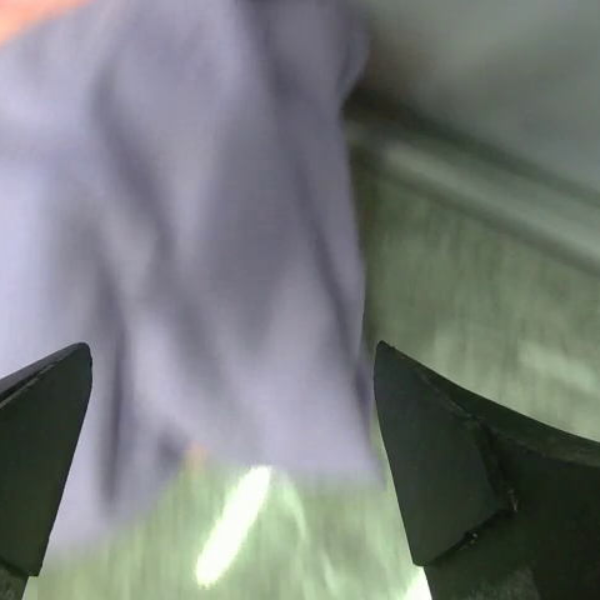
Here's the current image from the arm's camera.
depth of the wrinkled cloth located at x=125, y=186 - 189 mm
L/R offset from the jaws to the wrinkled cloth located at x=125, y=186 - 42 mm to the left
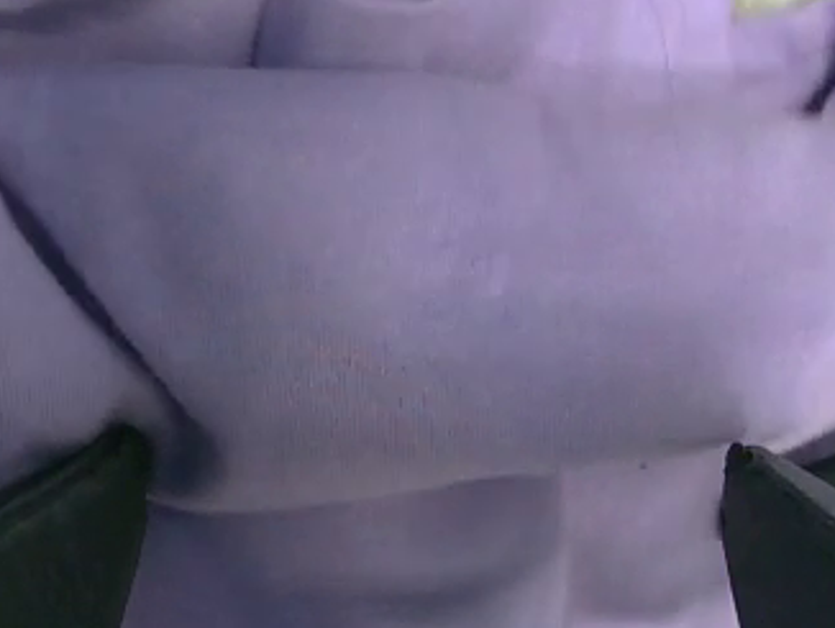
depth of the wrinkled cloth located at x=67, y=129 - 125 mm
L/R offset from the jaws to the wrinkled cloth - 45 mm to the left
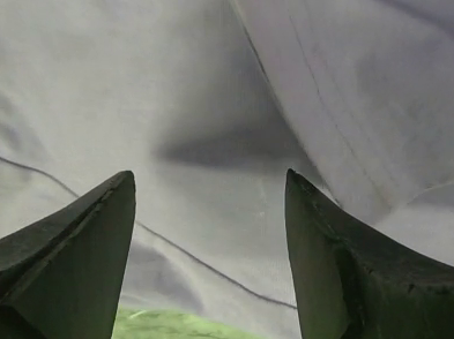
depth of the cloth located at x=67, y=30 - 156 mm
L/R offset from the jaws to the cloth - 49 mm to the left
